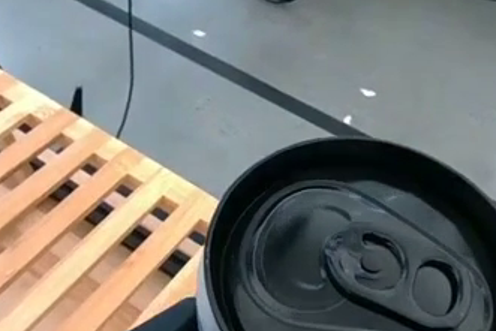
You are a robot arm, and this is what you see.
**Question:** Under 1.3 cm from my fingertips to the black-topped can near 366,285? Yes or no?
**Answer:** No.

